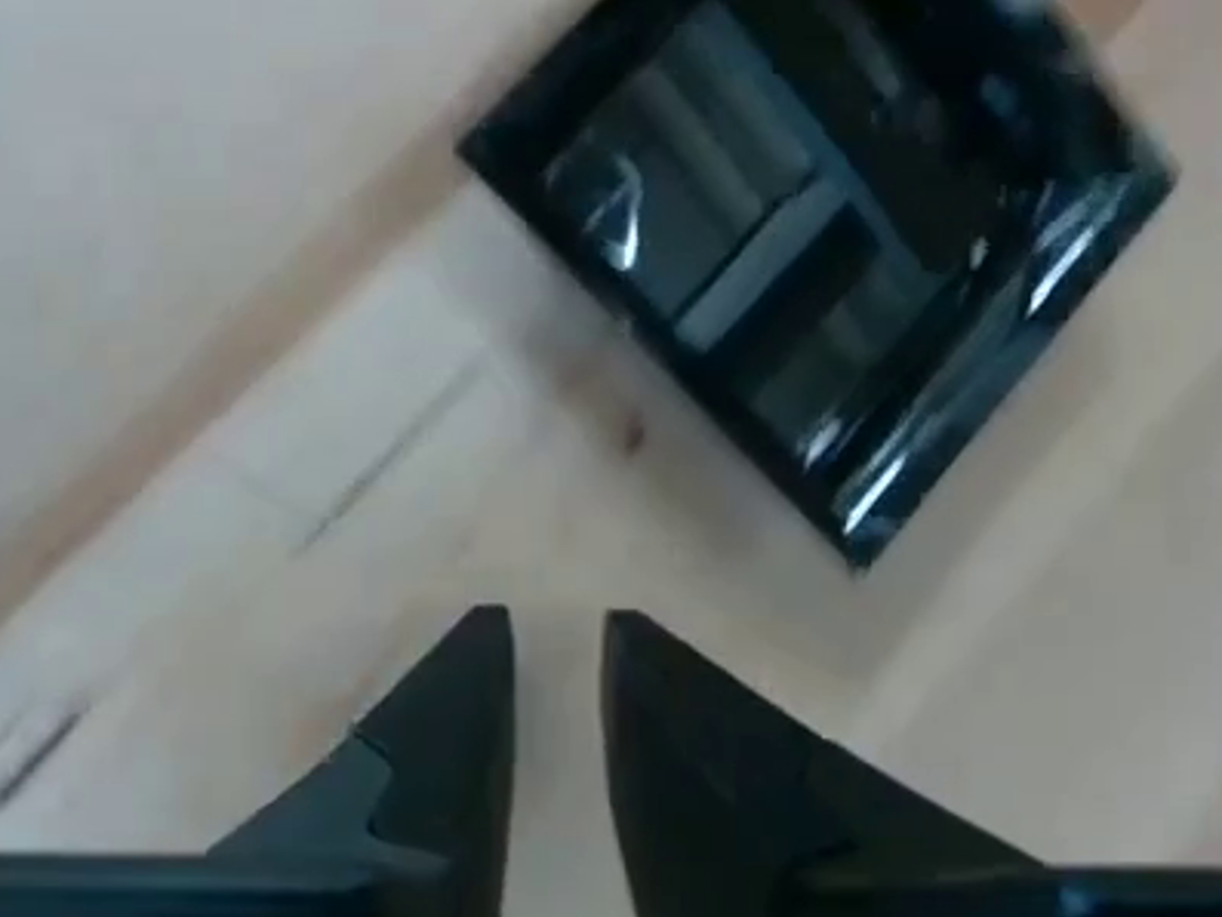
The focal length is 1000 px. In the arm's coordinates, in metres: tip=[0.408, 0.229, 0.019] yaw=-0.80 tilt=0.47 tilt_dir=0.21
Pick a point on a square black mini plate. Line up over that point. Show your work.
Square black mini plate: pixel (817, 152)
Where the gripper would land: (576, 661)
Gap right in the image ≈ 0.025 m
Gap up in the image ≈ 0.056 m
Image right, in the arm's axes = (cos(yaw), sin(yaw)) = (cos(-0.80), sin(-0.80)) = (0.697, -0.717)
Image up, in the arm's axes = (-sin(yaw), cos(yaw)) = (0.717, 0.697)
Move = gap right * image right + gap up * image up = 0.025 * (0.697, -0.717) + 0.056 * (0.717, 0.697) = (0.058, 0.021) m
Target = tip + move = (0.408, 0.229) + (0.058, 0.021) = (0.466, 0.250) m
Distance to move = sqrt(0.058^2 + 0.021^2) = 0.062 m
Lined up before the move (within 0.02 m)? 0.062 >= 0.02, so no
